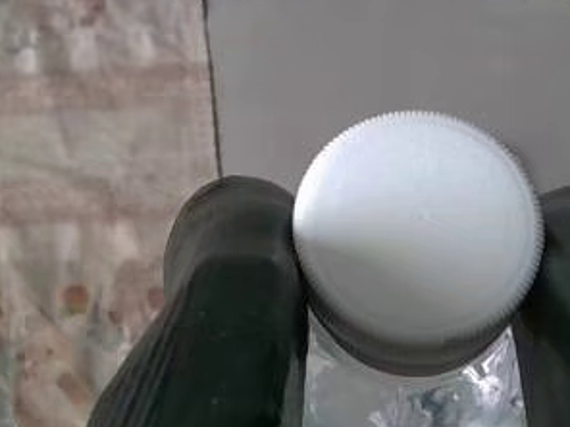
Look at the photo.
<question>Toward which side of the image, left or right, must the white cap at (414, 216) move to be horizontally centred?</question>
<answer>left</answer>
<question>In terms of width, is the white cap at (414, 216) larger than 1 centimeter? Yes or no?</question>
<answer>yes</answer>
